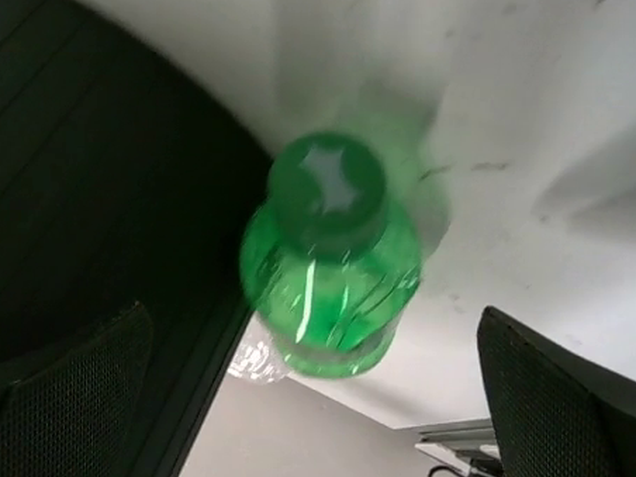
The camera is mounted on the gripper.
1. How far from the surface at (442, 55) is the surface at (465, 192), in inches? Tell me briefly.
Looks like 2.3 inches.
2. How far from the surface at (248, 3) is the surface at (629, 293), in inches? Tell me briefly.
Looks like 5.9 inches.
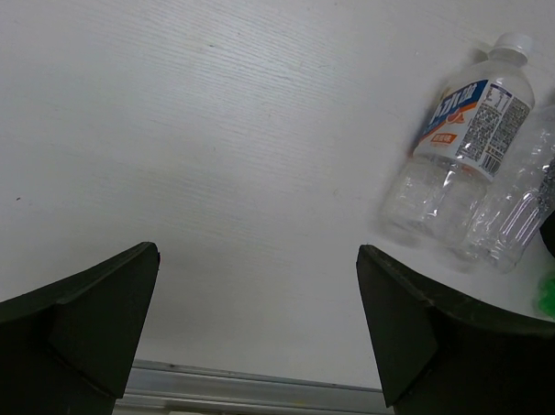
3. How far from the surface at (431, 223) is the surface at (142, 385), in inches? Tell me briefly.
Looks like 12.2 inches.
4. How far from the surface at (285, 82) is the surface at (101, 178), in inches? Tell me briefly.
Looks like 7.0 inches.
